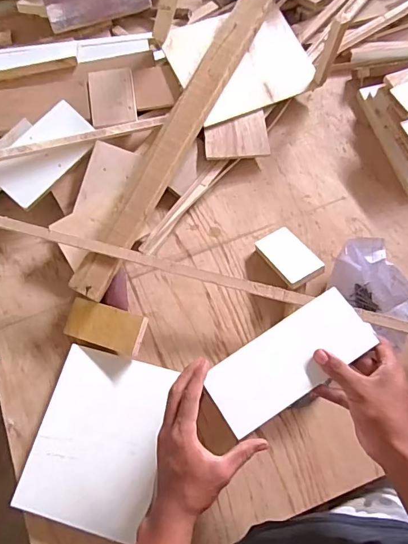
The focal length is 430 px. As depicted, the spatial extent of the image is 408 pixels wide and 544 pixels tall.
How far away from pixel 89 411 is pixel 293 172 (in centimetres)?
55.6

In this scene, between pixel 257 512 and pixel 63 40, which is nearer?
pixel 257 512

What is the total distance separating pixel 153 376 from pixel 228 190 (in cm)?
36.6

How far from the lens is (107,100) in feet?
2.679

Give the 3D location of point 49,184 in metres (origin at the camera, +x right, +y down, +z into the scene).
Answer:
(-0.276, -0.156, 0.771)

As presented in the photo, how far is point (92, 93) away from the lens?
2.679 ft

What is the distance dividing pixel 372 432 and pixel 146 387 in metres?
0.340

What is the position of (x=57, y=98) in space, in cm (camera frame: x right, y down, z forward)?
(-27.3, -32.4, 80.7)

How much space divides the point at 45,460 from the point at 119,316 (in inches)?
9.14

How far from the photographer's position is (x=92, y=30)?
3.172ft

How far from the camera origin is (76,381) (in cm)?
66.6

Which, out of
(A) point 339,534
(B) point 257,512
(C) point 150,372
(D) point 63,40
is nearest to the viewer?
(A) point 339,534

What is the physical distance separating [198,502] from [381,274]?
0.456 meters

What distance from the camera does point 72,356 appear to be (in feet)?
2.227

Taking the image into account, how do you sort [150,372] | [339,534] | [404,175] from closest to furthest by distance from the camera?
[339,534] → [150,372] → [404,175]

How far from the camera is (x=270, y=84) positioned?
0.848 meters

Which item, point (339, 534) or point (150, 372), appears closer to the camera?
point (339, 534)

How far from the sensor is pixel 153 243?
768mm

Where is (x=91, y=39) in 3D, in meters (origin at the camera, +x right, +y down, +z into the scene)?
(-0.242, -0.499, 0.932)

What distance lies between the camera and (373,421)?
453 mm

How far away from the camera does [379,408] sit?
1.493ft

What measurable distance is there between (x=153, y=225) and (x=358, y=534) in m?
0.552

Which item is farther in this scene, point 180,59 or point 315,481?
point 180,59
